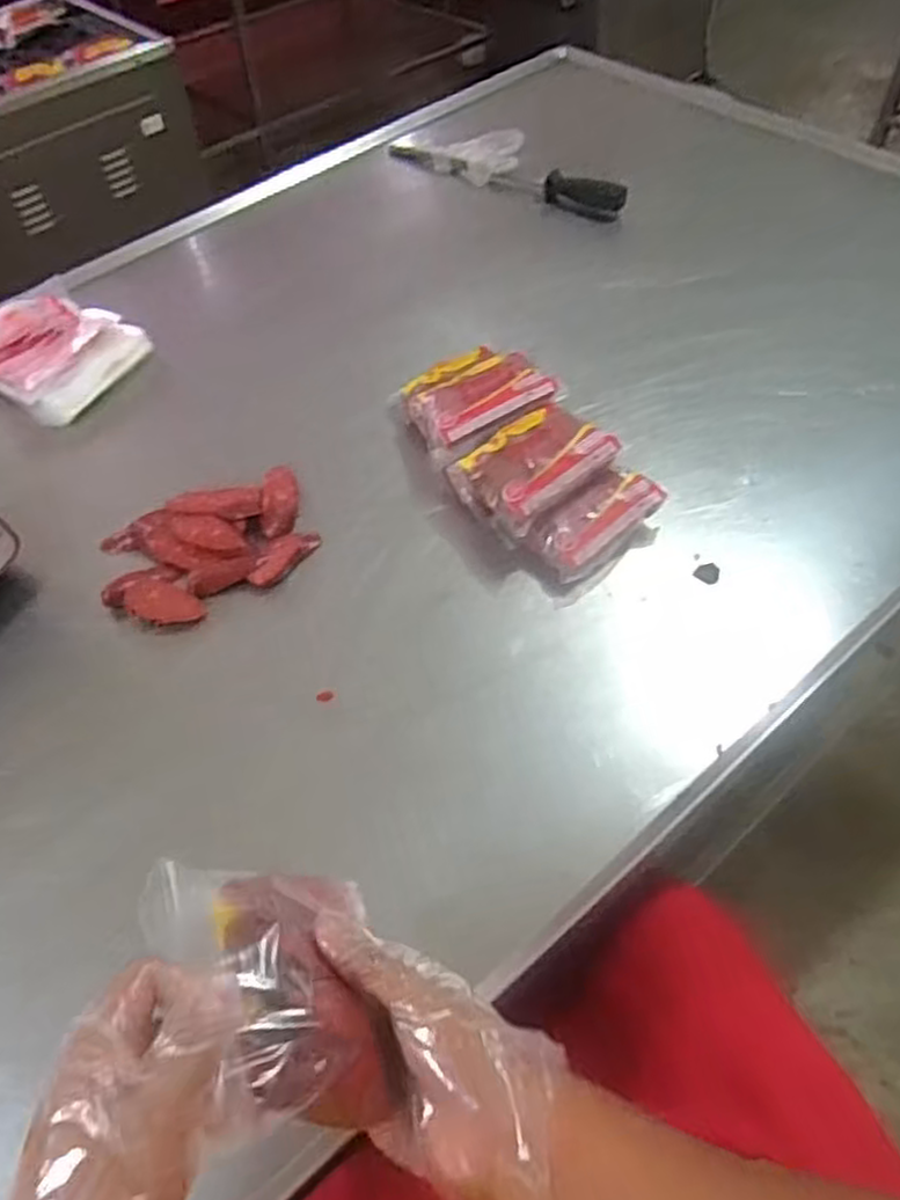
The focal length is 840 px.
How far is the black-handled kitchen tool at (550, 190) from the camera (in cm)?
124.5
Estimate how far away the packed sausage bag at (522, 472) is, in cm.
82.2
